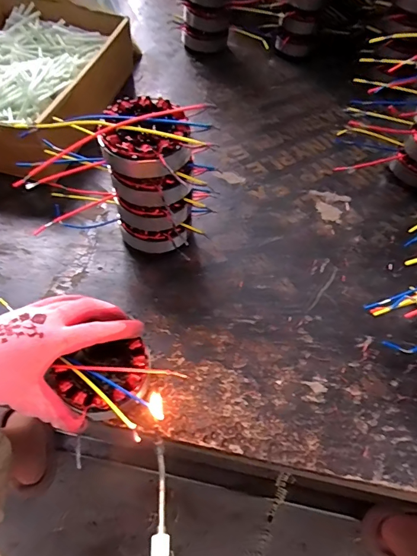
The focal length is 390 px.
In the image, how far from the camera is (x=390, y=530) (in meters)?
0.62

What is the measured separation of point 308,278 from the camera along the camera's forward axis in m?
0.47

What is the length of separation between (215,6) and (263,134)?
27.8 cm

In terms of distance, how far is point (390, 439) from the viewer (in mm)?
366

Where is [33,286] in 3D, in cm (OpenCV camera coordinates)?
(-19.7, 1.0, 43.7)

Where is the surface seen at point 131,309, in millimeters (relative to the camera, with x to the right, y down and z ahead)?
(-84, 35, 426)

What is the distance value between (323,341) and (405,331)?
0.10 m

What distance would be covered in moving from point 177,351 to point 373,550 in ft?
1.75

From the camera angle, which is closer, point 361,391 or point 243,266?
point 361,391

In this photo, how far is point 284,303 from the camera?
1.455 ft

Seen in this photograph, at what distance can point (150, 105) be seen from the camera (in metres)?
0.39

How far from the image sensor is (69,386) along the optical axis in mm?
343

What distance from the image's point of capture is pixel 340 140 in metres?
0.62

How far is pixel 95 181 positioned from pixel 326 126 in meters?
0.38

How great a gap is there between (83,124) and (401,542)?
28.79 inches

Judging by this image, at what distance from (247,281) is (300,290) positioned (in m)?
0.06

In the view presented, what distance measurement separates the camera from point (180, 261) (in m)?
0.47

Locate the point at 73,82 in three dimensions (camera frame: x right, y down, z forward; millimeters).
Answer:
(-175, -253, 502)

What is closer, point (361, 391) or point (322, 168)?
point (361, 391)

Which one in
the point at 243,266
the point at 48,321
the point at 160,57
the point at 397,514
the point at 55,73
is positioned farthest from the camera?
the point at 160,57

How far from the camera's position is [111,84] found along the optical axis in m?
0.61

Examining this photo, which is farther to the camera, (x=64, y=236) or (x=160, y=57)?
(x=160, y=57)

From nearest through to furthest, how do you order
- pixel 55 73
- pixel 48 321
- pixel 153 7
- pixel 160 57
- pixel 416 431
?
pixel 48 321 < pixel 416 431 < pixel 55 73 < pixel 160 57 < pixel 153 7
